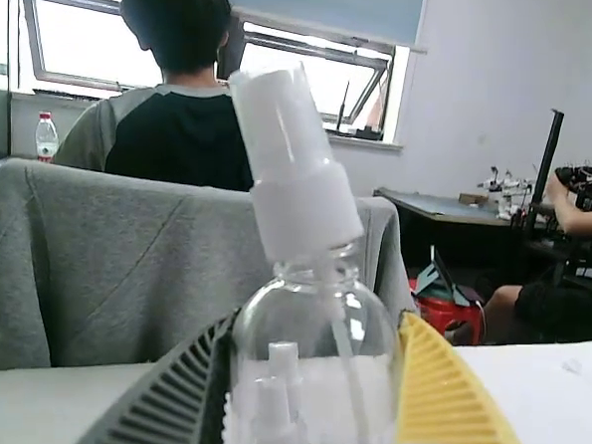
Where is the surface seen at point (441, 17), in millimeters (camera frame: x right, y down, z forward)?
(755, -1062, 2360)

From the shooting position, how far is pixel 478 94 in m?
2.502

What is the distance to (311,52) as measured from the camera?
2.201 m

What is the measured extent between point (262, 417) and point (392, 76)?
8.119 ft

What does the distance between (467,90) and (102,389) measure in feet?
8.211

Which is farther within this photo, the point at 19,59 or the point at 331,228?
the point at 19,59

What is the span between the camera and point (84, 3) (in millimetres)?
1691

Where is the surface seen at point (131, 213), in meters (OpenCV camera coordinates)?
(-0.157, -0.008, 0.429)

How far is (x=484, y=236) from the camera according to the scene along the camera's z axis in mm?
1952

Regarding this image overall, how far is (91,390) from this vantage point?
0.428 meters

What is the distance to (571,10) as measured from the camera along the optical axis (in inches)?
98.03

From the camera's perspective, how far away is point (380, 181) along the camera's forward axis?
96.94 inches

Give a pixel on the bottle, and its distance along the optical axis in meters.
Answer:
(313,337), 0.102 meters

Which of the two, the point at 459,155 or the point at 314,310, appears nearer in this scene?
the point at 314,310

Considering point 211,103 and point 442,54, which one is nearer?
point 211,103

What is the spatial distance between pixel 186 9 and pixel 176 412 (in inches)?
28.32

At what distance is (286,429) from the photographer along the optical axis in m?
0.102
